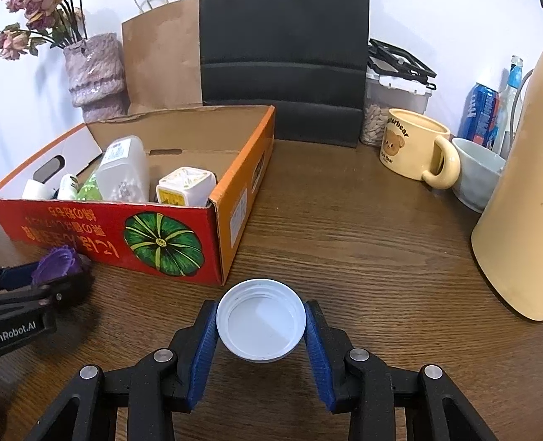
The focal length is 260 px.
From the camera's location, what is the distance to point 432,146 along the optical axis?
0.898ft

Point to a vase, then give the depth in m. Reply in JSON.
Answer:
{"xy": [98, 73], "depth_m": 0.364}

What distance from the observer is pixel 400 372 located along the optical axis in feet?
0.222

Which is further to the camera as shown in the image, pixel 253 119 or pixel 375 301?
pixel 253 119

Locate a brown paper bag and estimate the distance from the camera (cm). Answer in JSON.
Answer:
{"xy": [165, 52], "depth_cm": 37.1}

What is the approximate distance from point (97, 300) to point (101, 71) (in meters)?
0.469

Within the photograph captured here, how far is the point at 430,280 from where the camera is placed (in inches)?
7.03

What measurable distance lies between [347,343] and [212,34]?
42.0 cm

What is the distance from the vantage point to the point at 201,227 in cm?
13.7

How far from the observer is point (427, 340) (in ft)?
0.452

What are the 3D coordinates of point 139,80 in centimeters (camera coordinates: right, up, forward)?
(-26.3, 29.1, 41.6)

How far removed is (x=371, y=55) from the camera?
0.307 m

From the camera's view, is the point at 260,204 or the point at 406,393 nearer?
the point at 406,393

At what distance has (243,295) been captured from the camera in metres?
0.116

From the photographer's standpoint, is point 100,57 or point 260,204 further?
point 100,57

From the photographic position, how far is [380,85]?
1.058 feet

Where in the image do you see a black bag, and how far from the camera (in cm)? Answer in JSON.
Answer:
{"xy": [286, 39], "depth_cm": 30.5}

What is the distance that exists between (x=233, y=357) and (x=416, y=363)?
4.58 inches

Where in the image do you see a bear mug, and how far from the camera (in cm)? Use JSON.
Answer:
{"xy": [416, 148], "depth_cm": 28.5}

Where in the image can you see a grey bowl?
[479, 173]

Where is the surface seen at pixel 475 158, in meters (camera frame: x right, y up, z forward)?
(0.300, 0.098, 0.282)

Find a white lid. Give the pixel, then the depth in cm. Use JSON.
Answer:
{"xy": [261, 326], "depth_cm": 10.6}

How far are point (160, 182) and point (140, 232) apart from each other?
8.2 cm
